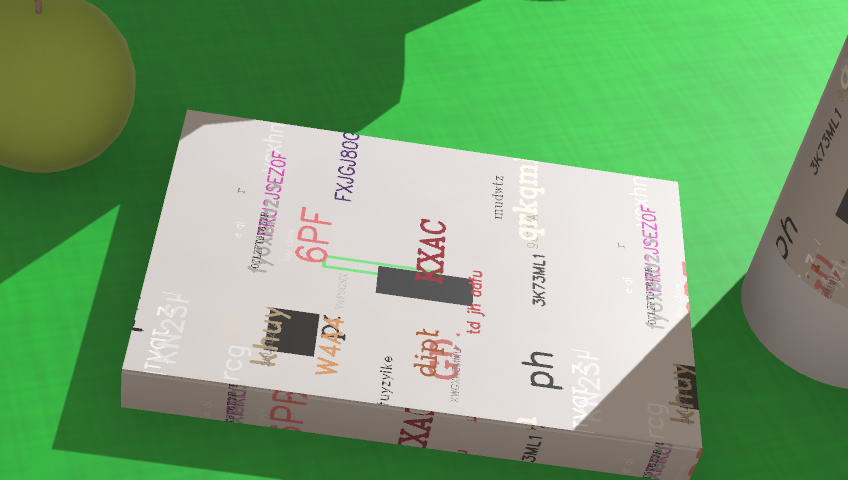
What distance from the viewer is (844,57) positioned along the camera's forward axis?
532mm

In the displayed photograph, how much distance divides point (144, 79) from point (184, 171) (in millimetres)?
80

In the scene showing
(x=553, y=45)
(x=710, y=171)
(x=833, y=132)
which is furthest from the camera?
(x=553, y=45)

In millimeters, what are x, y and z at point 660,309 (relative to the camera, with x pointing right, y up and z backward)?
(88, -26, -580)

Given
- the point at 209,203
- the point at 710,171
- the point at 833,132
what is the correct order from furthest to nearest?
the point at 710,171 → the point at 209,203 → the point at 833,132

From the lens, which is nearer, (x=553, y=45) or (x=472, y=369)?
(x=472, y=369)

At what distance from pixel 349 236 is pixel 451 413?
8.8 centimetres

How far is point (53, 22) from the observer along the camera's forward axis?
0.572 metres

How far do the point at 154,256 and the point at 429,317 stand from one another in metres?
0.101

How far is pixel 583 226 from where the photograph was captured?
0.605 m

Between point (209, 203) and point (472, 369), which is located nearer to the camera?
point (472, 369)

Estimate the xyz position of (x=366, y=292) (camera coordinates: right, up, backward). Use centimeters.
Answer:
(-2.1, -1.9, -56.4)

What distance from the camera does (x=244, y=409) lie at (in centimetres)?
53.3

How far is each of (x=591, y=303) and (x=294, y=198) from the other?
11.9 centimetres

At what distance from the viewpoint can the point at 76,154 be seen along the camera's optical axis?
585 mm

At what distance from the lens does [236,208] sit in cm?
58.4

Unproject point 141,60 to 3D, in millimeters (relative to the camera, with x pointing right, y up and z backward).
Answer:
(-120, 76, -665)

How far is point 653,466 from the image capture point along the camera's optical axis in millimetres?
543

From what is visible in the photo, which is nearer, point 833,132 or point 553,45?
point 833,132

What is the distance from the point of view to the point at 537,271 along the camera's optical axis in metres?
0.584

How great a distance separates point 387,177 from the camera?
0.608 meters

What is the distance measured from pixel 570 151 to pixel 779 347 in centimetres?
12.8

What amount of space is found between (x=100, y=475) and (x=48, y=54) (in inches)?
6.14
